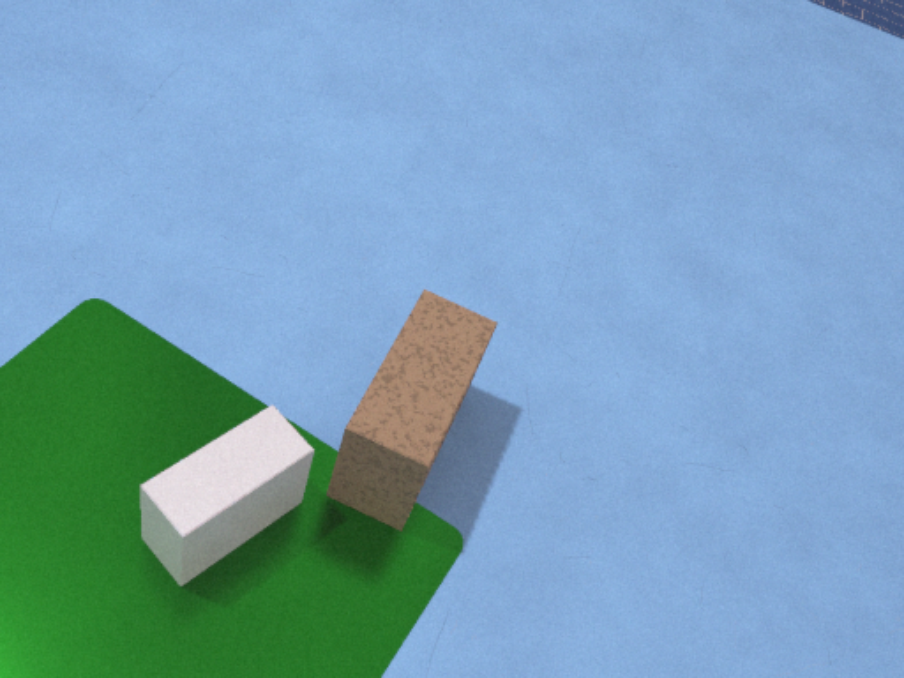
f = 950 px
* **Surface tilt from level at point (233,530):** 90 degrees
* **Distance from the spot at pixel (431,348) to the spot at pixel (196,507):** 15 centimeters
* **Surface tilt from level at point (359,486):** 90 degrees
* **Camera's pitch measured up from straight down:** 40 degrees
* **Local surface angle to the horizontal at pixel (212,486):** 0 degrees
